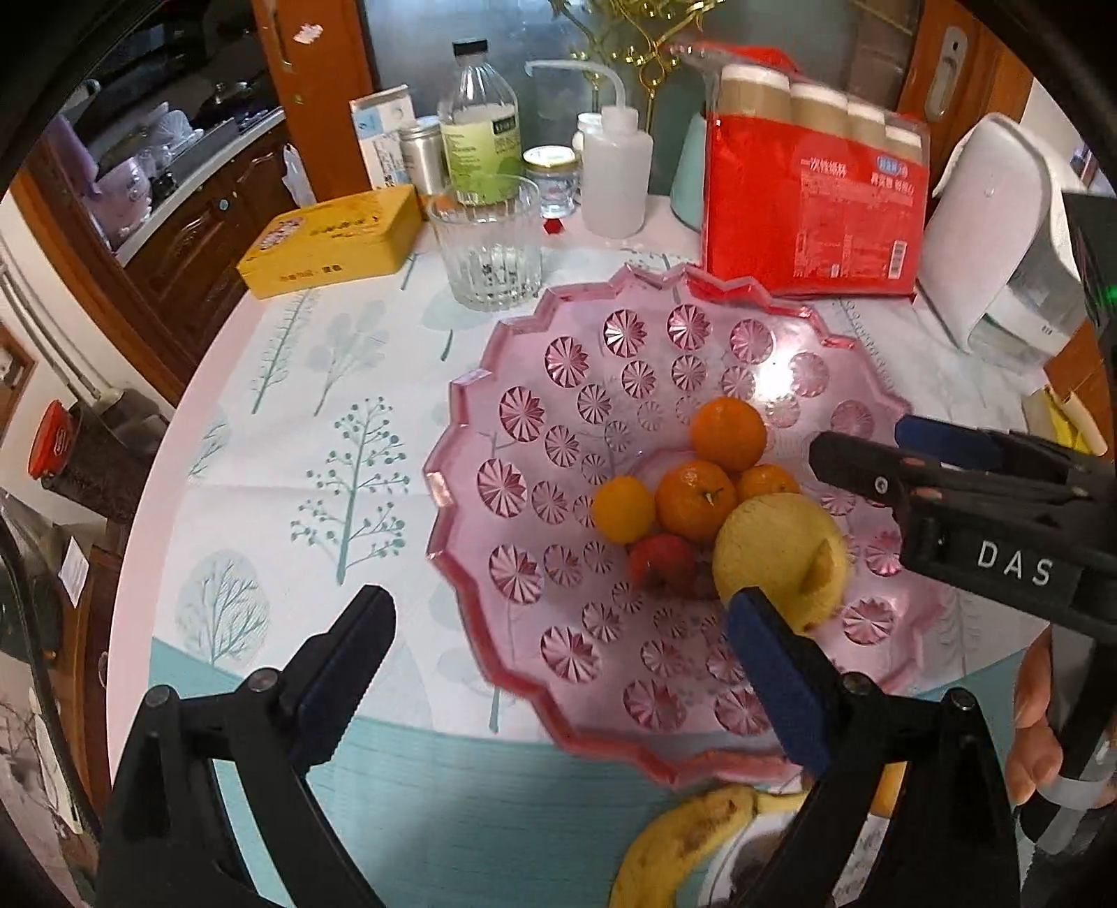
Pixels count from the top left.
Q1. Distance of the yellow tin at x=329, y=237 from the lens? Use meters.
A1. 0.312 meters

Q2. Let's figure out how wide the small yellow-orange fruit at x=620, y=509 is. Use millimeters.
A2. 33 millimeters

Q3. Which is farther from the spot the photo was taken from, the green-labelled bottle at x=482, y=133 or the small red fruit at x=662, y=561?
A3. The green-labelled bottle

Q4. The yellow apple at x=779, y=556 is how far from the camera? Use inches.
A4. 6.2 inches

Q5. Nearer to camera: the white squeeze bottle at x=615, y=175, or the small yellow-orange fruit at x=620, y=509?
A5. The small yellow-orange fruit

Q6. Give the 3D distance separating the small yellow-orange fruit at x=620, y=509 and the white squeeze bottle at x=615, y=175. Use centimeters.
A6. 29.6 centimeters

